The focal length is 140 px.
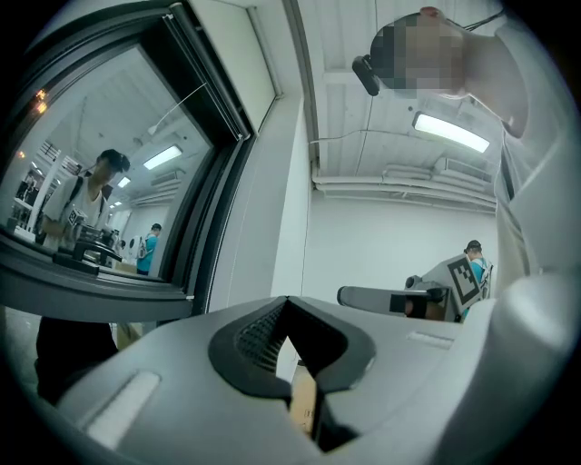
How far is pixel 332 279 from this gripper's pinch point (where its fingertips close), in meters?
1.948

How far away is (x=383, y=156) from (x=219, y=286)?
7.655ft

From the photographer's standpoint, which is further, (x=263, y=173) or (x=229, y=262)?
(x=263, y=173)

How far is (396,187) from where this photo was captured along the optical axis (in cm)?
164.3

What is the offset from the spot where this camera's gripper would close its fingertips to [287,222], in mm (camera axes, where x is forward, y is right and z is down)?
(438, -15, -86)

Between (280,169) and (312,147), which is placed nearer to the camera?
(280,169)

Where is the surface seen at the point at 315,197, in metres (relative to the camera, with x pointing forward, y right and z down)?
(2.320, 0.462, -0.587)

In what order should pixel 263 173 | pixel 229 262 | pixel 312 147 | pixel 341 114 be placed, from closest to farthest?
pixel 229 262
pixel 263 173
pixel 341 114
pixel 312 147

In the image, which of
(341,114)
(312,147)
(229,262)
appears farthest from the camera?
(312,147)

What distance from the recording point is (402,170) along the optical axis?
62.21 inches

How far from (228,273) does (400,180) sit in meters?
2.228

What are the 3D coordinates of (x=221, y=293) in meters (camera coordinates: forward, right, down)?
(0.424, -0.232, 0.218)

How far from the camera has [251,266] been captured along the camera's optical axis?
43.6 centimetres

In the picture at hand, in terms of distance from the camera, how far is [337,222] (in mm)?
2092

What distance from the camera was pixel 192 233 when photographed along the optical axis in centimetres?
43.2

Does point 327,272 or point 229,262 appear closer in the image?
point 229,262

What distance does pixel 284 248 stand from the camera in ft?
1.714

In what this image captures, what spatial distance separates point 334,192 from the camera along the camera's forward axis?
219.2 centimetres

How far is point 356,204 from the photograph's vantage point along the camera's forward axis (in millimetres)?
2096

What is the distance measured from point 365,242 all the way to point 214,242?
2012mm

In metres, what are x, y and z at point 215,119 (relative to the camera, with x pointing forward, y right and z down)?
(0.466, -0.327, -0.499)

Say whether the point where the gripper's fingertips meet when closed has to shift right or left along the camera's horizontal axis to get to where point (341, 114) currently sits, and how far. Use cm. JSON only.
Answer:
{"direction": "right", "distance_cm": 58.7}

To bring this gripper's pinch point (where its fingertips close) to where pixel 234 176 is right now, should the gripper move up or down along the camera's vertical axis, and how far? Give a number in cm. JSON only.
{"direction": "up", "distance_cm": 29.1}

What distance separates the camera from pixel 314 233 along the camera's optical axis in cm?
212.2

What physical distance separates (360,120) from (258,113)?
1.309 metres

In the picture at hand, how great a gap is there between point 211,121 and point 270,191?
1.443 ft

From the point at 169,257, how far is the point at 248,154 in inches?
22.87
